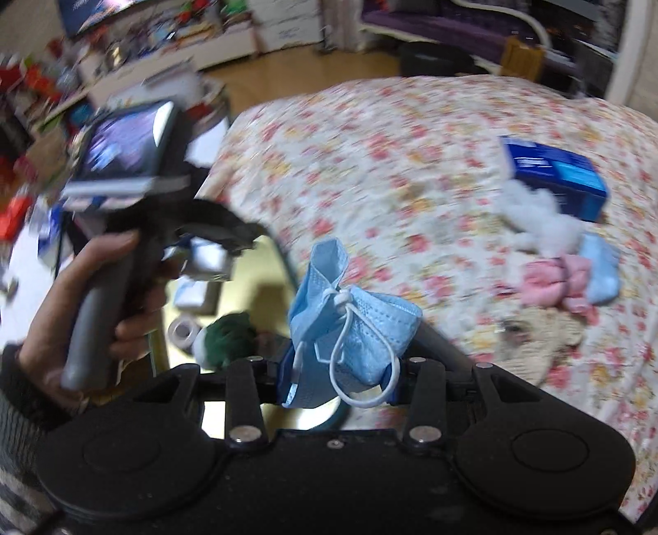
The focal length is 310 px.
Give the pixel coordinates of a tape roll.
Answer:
(183,331)

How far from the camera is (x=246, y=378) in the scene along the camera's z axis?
81 millimetres

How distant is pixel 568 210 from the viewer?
30.8 cm

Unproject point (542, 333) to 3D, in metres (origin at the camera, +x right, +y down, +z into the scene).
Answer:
(0.171, 0.051, 0.211)

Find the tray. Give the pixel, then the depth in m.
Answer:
(267, 288), 0.384 m

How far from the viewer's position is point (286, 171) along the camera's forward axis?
0.423 meters

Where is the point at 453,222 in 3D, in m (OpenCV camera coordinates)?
(0.131, -0.056, 0.327)

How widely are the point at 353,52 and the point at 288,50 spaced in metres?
0.595

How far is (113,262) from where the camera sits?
0.467ft

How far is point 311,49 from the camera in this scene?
79.52 inches

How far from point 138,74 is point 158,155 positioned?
2.536m

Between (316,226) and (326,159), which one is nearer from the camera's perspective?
(316,226)

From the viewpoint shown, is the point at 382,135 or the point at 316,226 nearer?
the point at 316,226

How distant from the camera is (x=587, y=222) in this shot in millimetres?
308

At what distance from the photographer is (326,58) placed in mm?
1862

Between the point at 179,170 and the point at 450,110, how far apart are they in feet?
1.650

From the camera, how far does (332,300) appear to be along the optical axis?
0.119 metres

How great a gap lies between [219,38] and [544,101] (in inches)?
90.23

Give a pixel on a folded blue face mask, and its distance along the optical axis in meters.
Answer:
(354, 325), 0.117 meters

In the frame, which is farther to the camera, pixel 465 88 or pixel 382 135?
pixel 465 88
